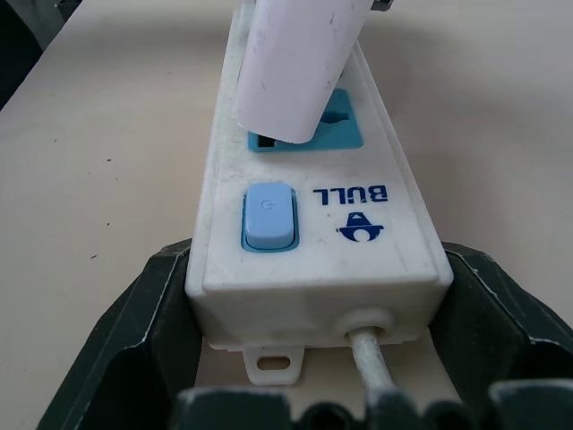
Operator: The point at (375, 124) or the point at (149, 268): which one is farther away from the camera?
Robot: the point at (375, 124)
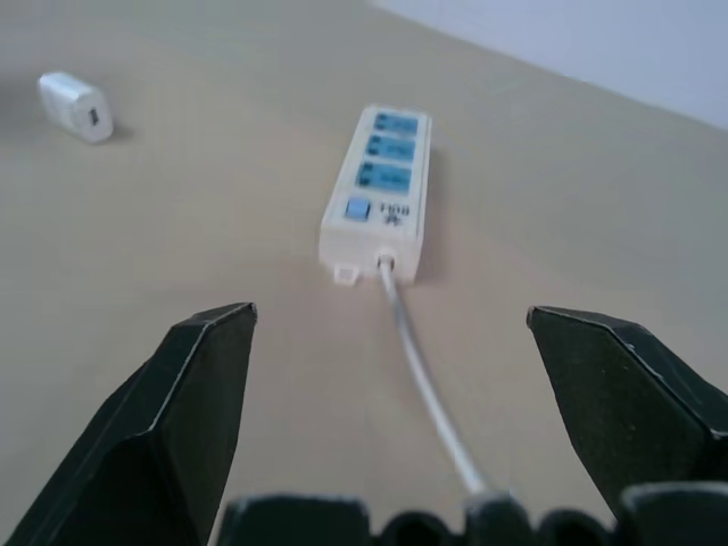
Operator: The point at (681, 390) or the point at (410, 141): which one is farther away from the camera?
Robot: the point at (410, 141)
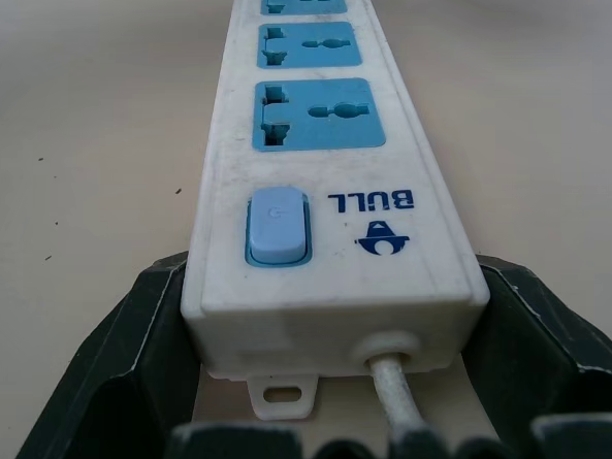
Operator: The point at (393, 287) or the point at (226, 146): which one is farther away from the camera?
Robot: the point at (226, 146)
